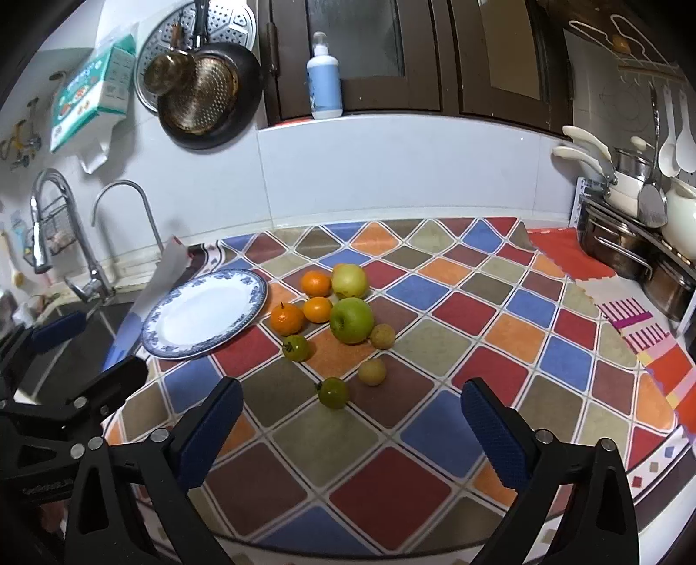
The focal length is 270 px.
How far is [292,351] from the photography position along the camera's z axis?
27.0 cm

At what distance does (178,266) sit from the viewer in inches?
18.49

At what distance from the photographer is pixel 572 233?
1.552 feet

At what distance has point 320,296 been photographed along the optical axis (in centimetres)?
36.6

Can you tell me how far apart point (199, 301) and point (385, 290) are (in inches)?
11.81

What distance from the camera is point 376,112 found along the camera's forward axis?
0.447m

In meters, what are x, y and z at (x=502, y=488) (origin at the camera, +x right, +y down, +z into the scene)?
(0.117, 0.148, 0.145)

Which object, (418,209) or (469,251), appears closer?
(469,251)

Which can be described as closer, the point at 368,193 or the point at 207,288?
the point at 207,288

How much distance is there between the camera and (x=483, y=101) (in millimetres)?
417

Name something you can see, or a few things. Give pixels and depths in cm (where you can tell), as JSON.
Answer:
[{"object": "sink", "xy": [73, 363]}, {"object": "chequered cloth", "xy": [435, 330], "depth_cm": 30.3}, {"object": "yellow apple", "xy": [349, 280], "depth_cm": 34.1}, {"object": "green apple", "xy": [351, 320], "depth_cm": 27.4}, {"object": "plate", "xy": [173, 322], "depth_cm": 35.0}]

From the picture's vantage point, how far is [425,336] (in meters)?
0.298

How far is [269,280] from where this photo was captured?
42.9cm

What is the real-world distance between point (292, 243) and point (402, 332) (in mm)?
305

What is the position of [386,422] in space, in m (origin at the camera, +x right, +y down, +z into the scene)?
(0.030, 0.107, 0.215)

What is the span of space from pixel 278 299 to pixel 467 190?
0.424m

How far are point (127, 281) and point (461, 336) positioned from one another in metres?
0.759

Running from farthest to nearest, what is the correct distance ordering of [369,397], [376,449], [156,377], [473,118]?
[473,118] > [156,377] > [369,397] > [376,449]
